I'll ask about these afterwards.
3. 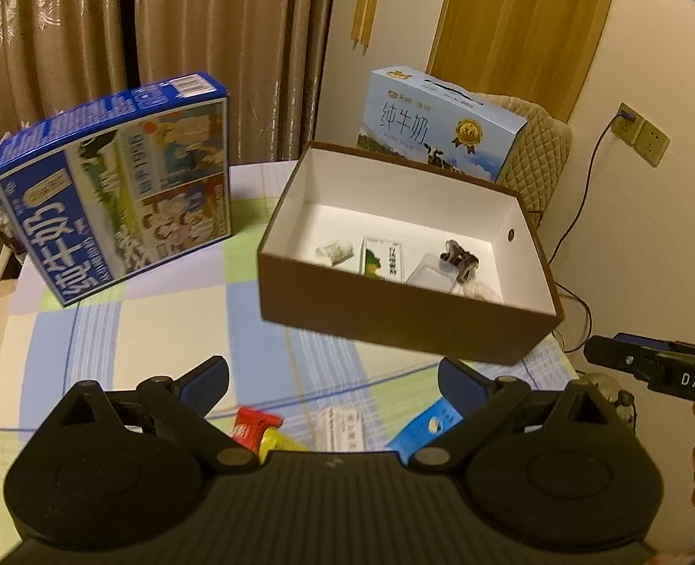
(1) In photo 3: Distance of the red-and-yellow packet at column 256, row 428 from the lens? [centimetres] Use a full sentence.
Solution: From the lens, the red-and-yellow packet at column 256, row 428 is about 29.9 cm away.
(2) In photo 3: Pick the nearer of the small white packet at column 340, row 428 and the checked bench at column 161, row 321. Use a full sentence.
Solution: In the comparison between the small white packet at column 340, row 428 and the checked bench at column 161, row 321, the closer to the camera is the small white packet.
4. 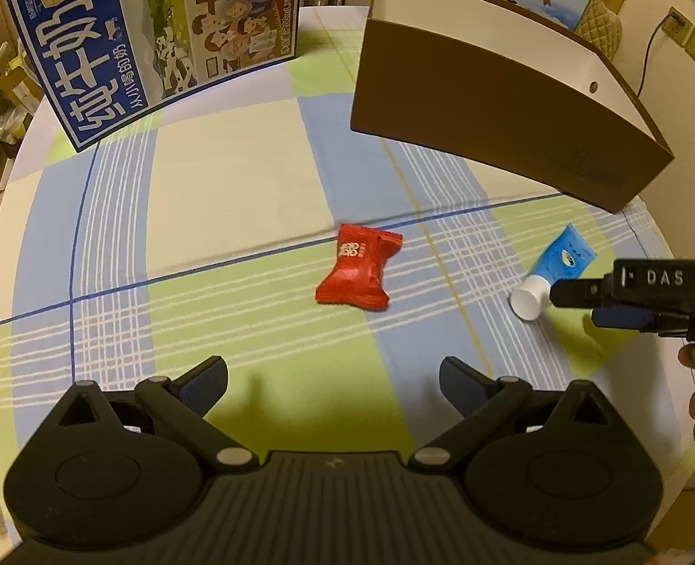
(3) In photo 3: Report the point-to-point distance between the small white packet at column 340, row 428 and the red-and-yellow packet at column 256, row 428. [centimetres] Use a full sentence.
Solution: The vector from the small white packet at column 340, row 428 to the red-and-yellow packet at column 256, row 428 has a length of 8.2 cm.
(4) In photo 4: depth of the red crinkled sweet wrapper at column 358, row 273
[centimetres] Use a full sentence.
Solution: From where the picture was taken, the red crinkled sweet wrapper at column 358, row 273 is about 21.7 cm away.
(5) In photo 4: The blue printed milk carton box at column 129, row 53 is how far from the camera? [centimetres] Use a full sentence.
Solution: Seen from the camera, the blue printed milk carton box at column 129, row 53 lies at a depth of 20.8 cm.
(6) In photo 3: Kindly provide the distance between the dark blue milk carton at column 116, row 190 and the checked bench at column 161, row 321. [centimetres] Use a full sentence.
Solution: The real-world distance between the dark blue milk carton at column 116, row 190 and the checked bench at column 161, row 321 is approximately 16.8 cm.
